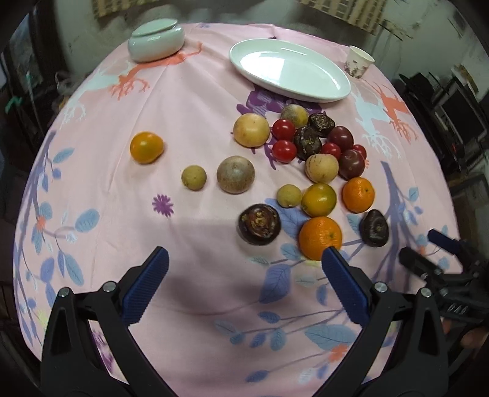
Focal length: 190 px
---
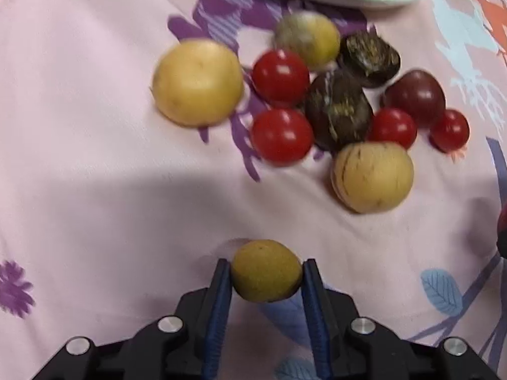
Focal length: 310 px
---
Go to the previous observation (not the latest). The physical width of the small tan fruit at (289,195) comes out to 2.9 centimeters.
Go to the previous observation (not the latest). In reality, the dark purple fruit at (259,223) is 4.3 centimeters wide.
